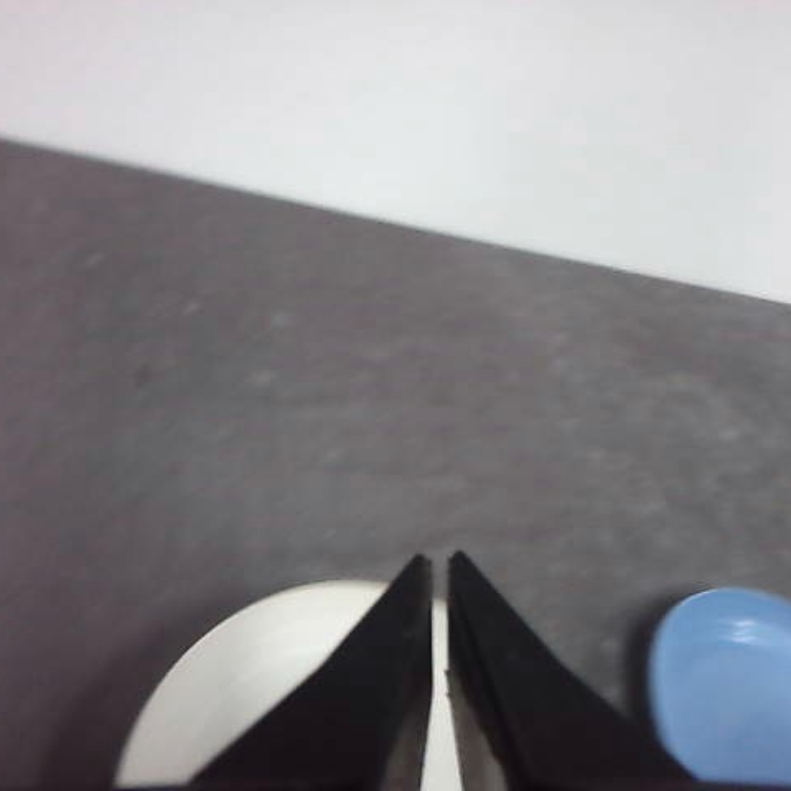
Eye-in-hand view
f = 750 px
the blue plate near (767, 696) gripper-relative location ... right: 19.5 cm, down: 25.7 cm, forward: 25.6 cm
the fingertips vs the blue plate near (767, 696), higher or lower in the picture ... higher
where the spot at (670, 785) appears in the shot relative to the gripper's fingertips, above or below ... below
